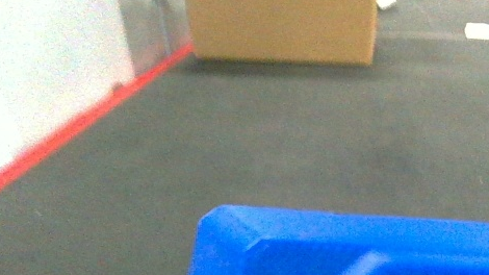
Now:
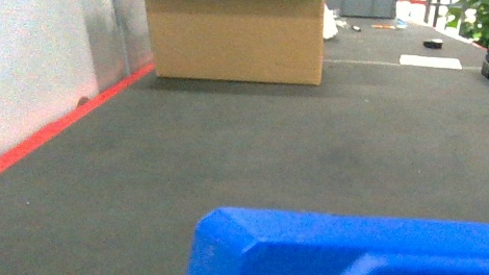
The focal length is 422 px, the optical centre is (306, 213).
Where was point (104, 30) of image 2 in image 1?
[140, 9]
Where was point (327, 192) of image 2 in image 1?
[367, 206]
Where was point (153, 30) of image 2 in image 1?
[190, 8]
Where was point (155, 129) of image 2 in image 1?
[185, 122]
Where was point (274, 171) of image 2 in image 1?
[308, 176]
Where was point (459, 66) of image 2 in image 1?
out of view
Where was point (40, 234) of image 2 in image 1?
[43, 254]
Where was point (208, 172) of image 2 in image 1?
[234, 177]
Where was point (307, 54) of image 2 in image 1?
[357, 31]
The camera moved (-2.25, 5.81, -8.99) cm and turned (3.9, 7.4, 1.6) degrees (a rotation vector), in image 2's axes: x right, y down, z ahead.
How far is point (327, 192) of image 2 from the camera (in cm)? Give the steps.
In image 1: (367, 206)
Lens distortion: small
Corrected for the turn = (367, 206) rotated by (-3.9, -7.4, -1.6) degrees = (312, 234)
Disparity in y = 234 - 192 = 42 px
Pixels from centre = 234 - 213 = 21 px
Depth = (focal length × move down - pixels from centre × move ahead) / disparity = (422 × 5.81 - 21 × (-8.99)) / 42 = (2451.82 - (-188.79)) / 42 = 2640.61 / 42 = 62.9 cm
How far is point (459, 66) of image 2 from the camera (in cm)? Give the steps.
In image 1: out of view, so can't triangulate
Depth by eye ≈ 150.5 cm
